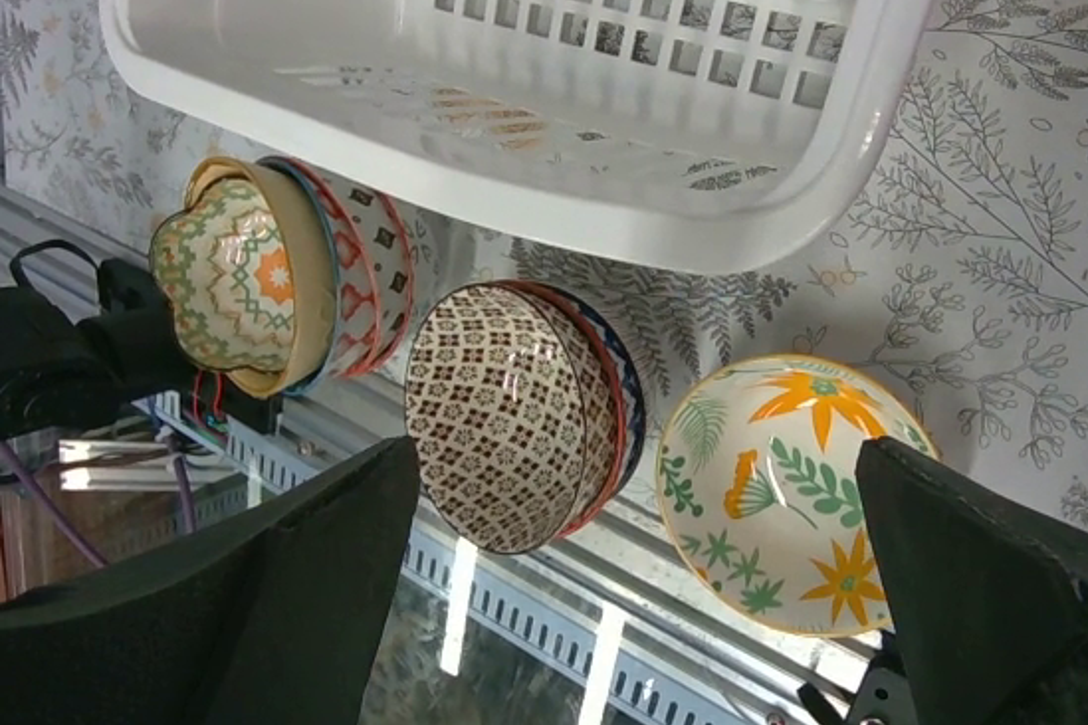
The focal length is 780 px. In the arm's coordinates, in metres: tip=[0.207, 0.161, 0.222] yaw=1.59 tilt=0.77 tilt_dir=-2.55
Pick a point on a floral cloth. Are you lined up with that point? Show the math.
Floral cloth: at (1045, 268)
Where the gripper would land, going straight down: (876, 258)
Error right in the image ≈ 0.066 m
Error up in the image ≈ 0.001 m
Image right, in the arm's axes = (cos(yaw), sin(yaw)) = (cos(1.59), sin(1.59)) = (-0.019, 1.000)
Image up, in the arm's axes = (-sin(yaw), cos(yaw)) = (-1.000, -0.019)
Move = error right * image right + error up * image up = 0.066 * (-0.019, 1.000) + 0.001 * (-1.000, -0.019) = (-0.002, 0.066) m
Goal = tip + move = (0.207, 0.161) + (-0.002, 0.066) = (0.205, 0.227) m
Length of the move = sqrt((-0.002)^2 + 0.066^2) = 0.066 m
Lined up (within 0.02 m)? 0.066 >= 0.02, so no
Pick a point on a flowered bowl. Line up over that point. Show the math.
Flowered bowl: at (218, 256)
Where the gripper would land, going straight down: (876, 258)
Error right in the image ≈ -0.320 m
Error up in the image ≈ -0.011 m
Image right, in the arm's axes = (cos(yaw), sin(yaw)) = (cos(1.59), sin(1.59)) = (-0.019, 1.000)
Image up, in the arm's axes = (-sin(yaw), cos(yaw)) = (-1.000, -0.019)
Move = error right * image right + error up * image up = -0.320 * (-0.019, 1.000) + (-0.011) * (-1.000, -0.019) = (0.017, -0.320) m
Goal = tip + move = (0.207, 0.161) + (0.017, -0.320) = (0.224, -0.159) m
Length of the move = sqrt(0.017^2 + (-0.320)^2) = 0.320 m
Lined up before the move (within 0.02 m)? 0.320 >= 0.02, so no
